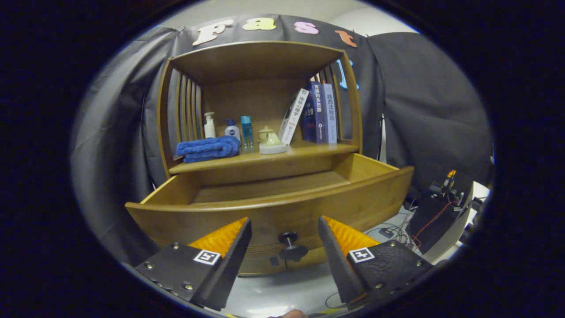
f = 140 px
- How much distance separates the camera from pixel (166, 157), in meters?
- 0.280 meters.
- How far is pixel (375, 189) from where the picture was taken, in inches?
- 7.8 inches.
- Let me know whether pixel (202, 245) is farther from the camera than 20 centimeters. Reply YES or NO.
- NO.
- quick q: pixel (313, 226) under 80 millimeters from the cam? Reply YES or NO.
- NO.
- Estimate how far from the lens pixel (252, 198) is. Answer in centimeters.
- 36.5 centimeters.
